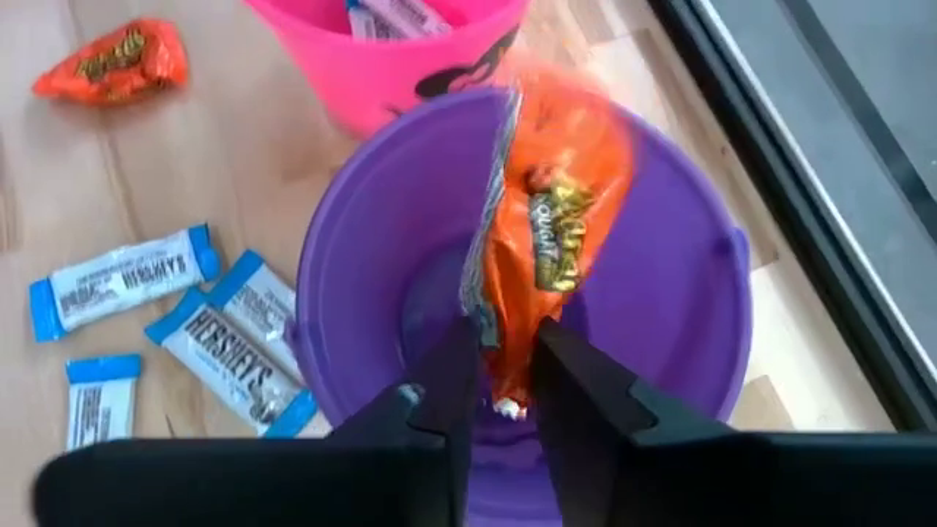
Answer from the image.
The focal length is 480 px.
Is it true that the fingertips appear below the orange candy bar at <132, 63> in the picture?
Yes.

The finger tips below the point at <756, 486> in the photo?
No.

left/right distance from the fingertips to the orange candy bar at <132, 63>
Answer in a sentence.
The off-center distance of the orange candy bar at <132, 63> from the gripper centerline is 8.0 in left.

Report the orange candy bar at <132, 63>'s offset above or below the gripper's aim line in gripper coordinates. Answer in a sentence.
The gripper's vertical error to the orange candy bar at <132, 63>, expressed in its own frame, is 2.6 in up.

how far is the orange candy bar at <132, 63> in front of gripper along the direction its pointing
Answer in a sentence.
The forward offset of the orange candy bar at <132, 63> from the gripper's fingertips along the approach axis is 7.8 in.

